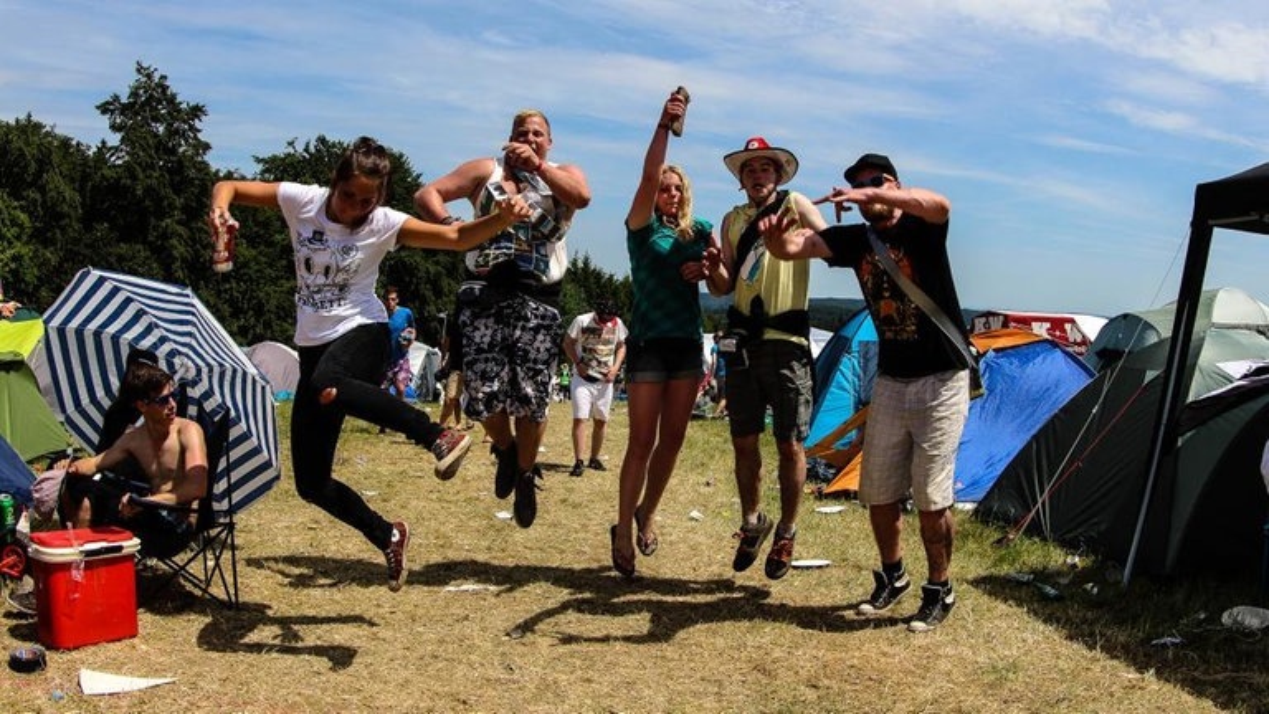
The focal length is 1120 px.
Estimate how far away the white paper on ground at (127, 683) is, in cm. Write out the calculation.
Edges: (77, 682), (174, 682)
Physical size ~ 36.7 cm
Size in the image = 174 - 77 = 97 px
Distance = focal length * physical size / size in the image = 1120 * 36.7 / 97 = 423.8 cm
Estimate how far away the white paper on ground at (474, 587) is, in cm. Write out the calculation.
Edges: (444, 588), (498, 588)
Physical size ~ 29.9 cm
Size in the image = 498 - 444 = 54 px
Distance = focal length * physical size / size in the image = 1120 * 29.9 / 54 = 620.1 cm
